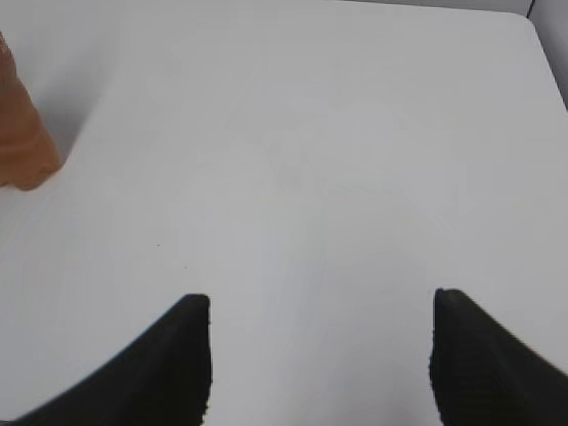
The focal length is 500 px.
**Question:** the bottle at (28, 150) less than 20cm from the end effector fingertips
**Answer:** no

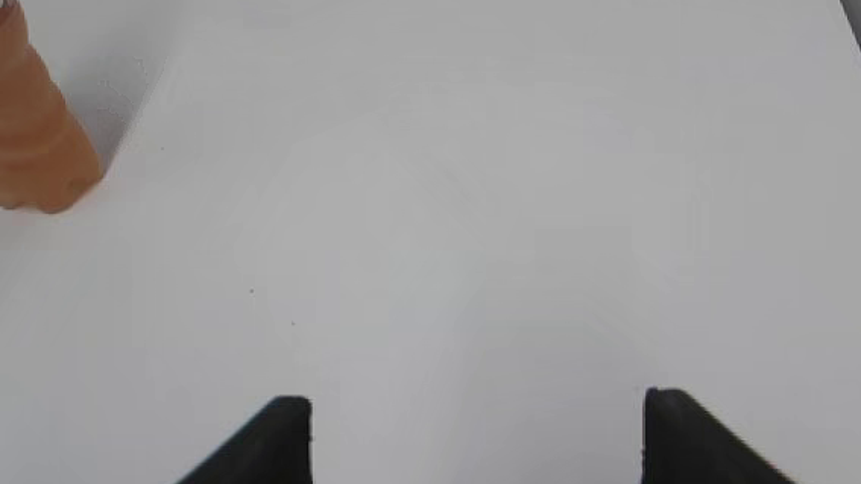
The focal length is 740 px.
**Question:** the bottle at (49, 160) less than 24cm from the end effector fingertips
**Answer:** no

